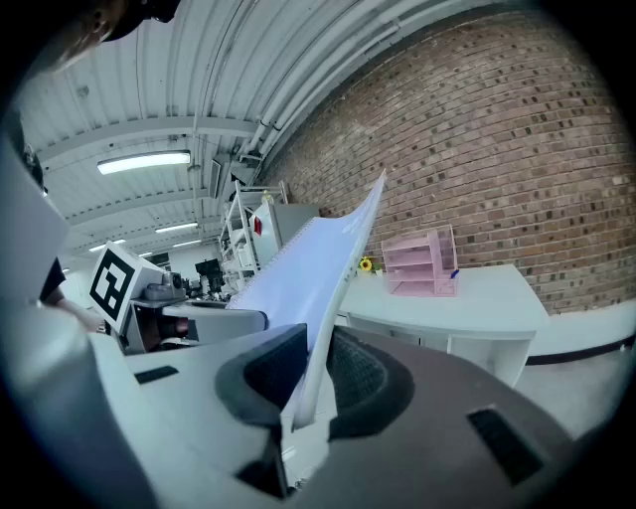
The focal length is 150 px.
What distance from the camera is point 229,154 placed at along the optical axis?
186.0 centimetres

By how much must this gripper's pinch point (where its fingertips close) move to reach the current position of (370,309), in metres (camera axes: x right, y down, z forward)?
(0.257, 0.221, 0.562)

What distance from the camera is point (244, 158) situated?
1.877 meters

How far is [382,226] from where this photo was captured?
1.084 meters

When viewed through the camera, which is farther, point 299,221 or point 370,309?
point 299,221

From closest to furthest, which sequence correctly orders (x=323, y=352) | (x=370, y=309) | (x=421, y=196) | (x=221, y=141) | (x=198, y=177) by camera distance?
(x=323, y=352)
(x=370, y=309)
(x=421, y=196)
(x=221, y=141)
(x=198, y=177)

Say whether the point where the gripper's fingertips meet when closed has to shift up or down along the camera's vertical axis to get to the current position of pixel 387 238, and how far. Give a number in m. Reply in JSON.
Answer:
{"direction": "up", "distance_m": 0.159}

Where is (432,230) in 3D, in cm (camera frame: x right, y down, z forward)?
(73.9, -14.1, 82.3)

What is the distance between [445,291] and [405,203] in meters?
0.640

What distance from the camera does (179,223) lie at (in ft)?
11.364

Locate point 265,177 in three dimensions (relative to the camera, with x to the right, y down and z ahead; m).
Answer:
(-0.855, -1.235, 2.266)

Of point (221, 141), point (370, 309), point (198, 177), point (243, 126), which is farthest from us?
point (198, 177)

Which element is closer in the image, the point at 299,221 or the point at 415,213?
the point at 415,213

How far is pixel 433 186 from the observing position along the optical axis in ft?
2.473

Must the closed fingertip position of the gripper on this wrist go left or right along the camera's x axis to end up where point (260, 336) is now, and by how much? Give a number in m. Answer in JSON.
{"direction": "left", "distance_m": 0.028}

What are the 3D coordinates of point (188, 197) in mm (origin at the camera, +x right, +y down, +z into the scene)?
(-2706, -1147, 2473)

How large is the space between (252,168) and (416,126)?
2.223m

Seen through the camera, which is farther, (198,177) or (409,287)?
(198,177)

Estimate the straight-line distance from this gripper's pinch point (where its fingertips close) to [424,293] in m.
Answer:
0.737

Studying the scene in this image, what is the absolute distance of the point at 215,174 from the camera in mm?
1982

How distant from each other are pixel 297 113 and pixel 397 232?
1517mm

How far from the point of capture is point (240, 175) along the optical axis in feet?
7.117

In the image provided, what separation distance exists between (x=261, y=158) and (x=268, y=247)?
149.2 centimetres

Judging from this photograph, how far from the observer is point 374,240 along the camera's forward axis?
1.161 metres

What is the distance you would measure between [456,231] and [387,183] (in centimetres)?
56.5

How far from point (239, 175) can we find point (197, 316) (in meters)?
2.701

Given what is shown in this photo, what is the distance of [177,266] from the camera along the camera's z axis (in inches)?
150.72
